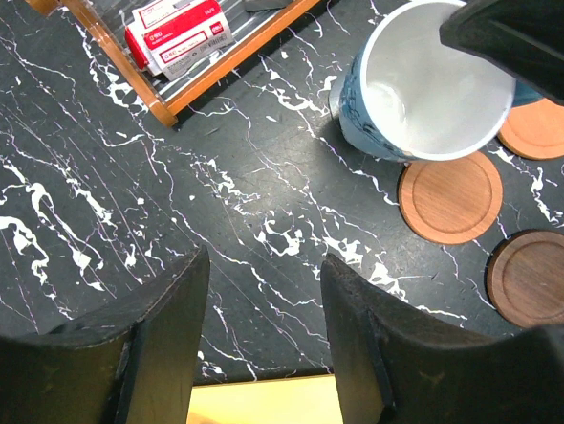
The range from the camera to the point at (333, 73) is 0.341 m.
In camera coordinates, the point at (352, 54) has a depth of 0.341 m.
The difference in camera distance, the point at (146, 421) minus the point at (53, 397), is 0.029 m.
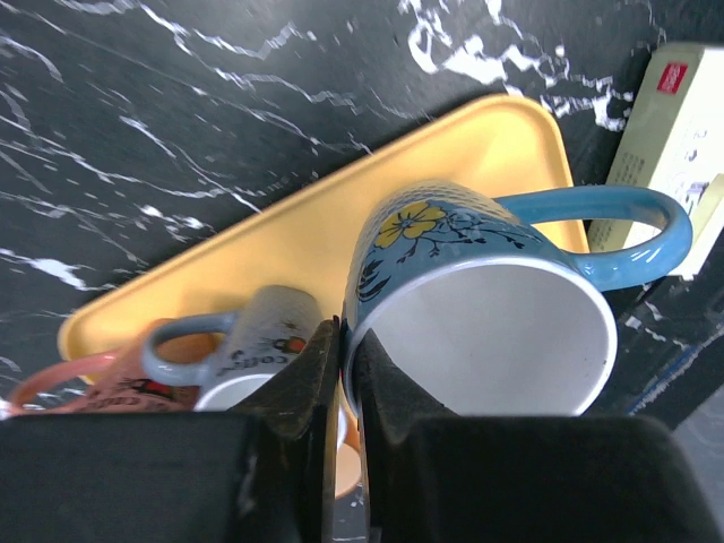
The range from the camera to the point at (472, 197) is 0.157 m.
In camera coordinates, the point at (238, 22) has a depth of 0.196 m.
The difference in camera distance, the point at (312, 260) minus the point at (556, 251), is 0.135 m.
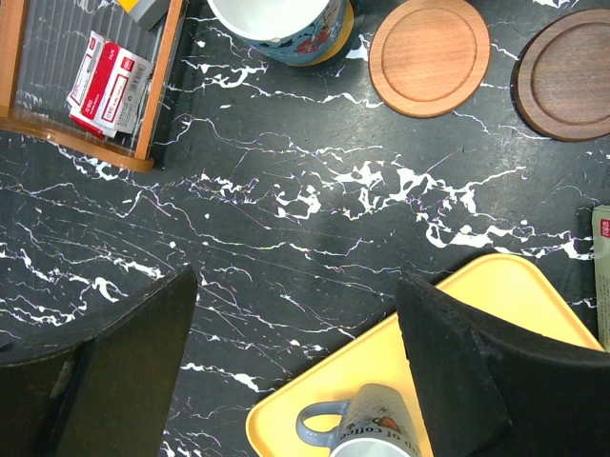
The range from the camera to the point at (396, 162) is 0.309 m.
In camera coordinates, the point at (54, 24) has a depth of 0.363 m.
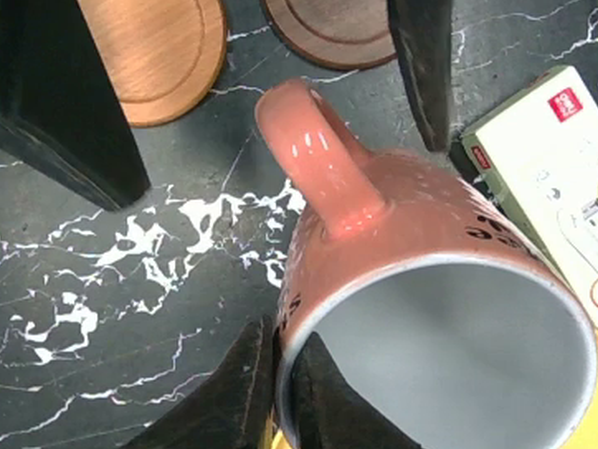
The range from the camera to the point at (116, 18) is 0.322 m.
In camera coordinates, the point at (233, 425) has a depth of 0.089 m.
